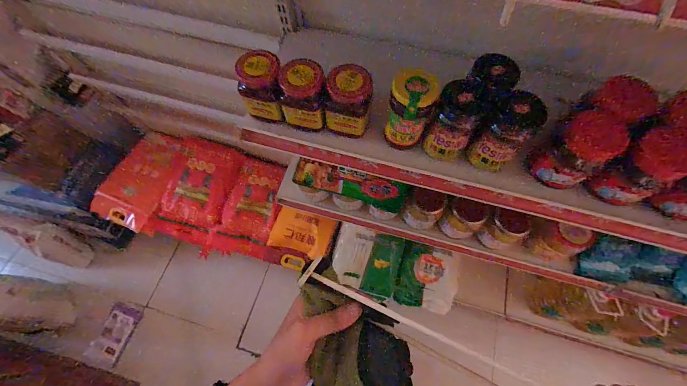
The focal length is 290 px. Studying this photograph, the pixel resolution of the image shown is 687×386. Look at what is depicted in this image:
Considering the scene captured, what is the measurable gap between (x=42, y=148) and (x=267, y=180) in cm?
107.2

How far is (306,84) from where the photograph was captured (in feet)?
1.466

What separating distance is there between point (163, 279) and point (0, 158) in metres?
0.843

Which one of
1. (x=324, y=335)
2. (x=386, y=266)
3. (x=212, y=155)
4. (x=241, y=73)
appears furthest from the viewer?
(x=212, y=155)

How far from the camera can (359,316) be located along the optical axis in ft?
0.921

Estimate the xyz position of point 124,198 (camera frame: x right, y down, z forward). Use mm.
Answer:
(-1017, 24, 1363)

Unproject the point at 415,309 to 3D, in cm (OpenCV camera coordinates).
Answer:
(28.9, 46.8, 117.7)

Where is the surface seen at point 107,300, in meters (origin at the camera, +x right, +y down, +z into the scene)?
(-1.193, 0.544, 1.485)

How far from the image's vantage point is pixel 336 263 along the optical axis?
1180mm

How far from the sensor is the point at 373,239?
1.134 metres

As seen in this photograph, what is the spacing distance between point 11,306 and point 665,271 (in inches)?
96.52

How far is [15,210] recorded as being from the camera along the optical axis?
136.8 centimetres

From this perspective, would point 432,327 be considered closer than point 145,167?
Yes

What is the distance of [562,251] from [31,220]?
210.7 centimetres

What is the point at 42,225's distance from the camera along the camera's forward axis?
4.610ft

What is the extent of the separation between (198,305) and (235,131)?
90.9 centimetres

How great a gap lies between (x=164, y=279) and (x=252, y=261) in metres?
0.578

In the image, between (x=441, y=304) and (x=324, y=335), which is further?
(x=441, y=304)

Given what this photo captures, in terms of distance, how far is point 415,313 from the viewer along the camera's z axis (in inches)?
46.24

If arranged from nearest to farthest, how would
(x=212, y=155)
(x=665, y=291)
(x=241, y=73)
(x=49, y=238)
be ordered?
(x=241, y=73) < (x=665, y=291) < (x=212, y=155) < (x=49, y=238)

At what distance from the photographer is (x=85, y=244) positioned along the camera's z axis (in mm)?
1465

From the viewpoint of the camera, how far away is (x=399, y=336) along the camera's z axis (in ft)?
0.947
